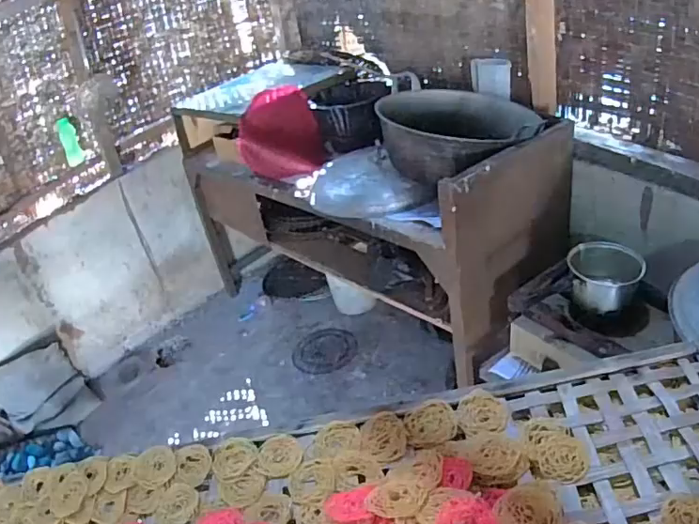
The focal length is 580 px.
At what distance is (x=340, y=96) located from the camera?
73.42 inches

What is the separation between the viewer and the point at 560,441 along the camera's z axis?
62.3 centimetres

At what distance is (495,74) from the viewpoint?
167.7cm

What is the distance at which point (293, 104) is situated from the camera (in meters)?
1.774

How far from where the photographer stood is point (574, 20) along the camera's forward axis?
4.657 feet

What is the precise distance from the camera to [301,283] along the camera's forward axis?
250.1 cm

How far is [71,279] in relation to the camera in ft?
6.726

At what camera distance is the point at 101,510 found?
2.225 ft

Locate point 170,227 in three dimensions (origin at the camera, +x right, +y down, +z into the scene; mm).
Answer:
(-724, -158, 2238)

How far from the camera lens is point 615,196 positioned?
150.3 centimetres

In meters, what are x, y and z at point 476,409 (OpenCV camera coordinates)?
(0.157, 0.184, 0.691)

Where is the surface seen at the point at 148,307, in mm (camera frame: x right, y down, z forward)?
(-872, 158, 2369)
